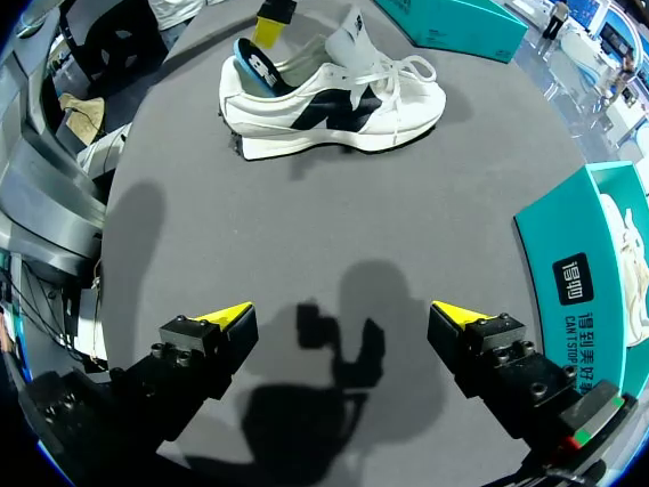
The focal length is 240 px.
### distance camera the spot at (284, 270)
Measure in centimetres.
around 24.9 centimetres

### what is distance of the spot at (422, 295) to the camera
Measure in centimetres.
around 23.7 centimetres

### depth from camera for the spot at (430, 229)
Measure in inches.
around 10.1 inches

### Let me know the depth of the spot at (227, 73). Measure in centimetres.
around 18.4 centimetres

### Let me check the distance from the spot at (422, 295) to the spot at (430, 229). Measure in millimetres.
around 76 millimetres

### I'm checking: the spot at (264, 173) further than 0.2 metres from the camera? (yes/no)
yes

